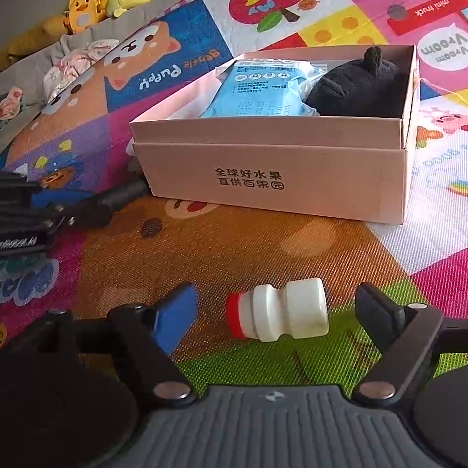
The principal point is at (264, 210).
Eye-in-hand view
> Determine the 3D coordinates of the small white bottle in the camera frame, defined as x right, y up, z backward, and express them in cm.
[-0.5, -4.5, -14.2]
> camera frame is x right, y up, z backward. where is the black plush toy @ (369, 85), in cm?
[7.1, 9.0, -24.3]
> where is the light-blue packet relative to the camera? answer as x, y, z in cm, using x right, y up, z backward.
[-1.1, 8.3, -23.5]
